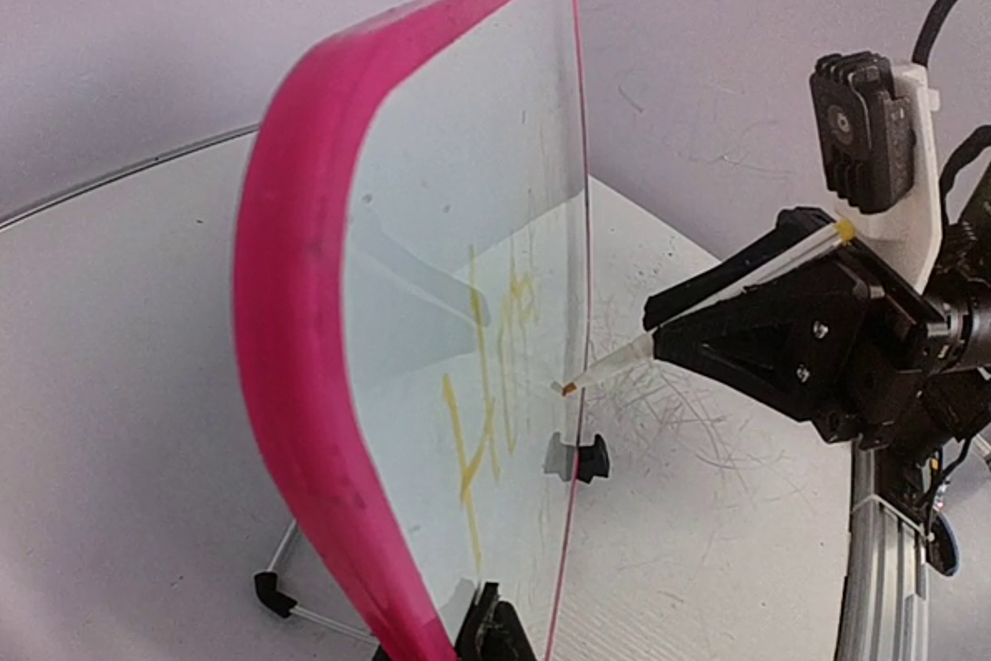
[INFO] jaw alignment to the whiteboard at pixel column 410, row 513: 0.005 metres to the left and 0.044 metres up
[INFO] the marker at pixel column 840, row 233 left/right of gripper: right
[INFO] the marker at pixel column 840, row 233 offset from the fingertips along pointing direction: 0.121 metres
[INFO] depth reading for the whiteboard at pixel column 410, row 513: 0.059 metres
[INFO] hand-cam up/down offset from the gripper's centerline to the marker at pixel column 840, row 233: 0.044 metres up
